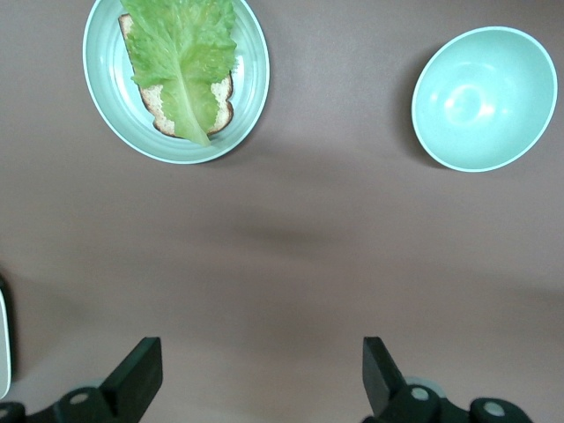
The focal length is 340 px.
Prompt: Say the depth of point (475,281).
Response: around 44.0 centimetres

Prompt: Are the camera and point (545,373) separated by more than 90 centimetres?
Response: no

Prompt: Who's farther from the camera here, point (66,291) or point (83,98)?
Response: point (66,291)

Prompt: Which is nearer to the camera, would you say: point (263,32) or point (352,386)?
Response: point (263,32)

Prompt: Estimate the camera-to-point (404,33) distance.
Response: around 35.9 centimetres

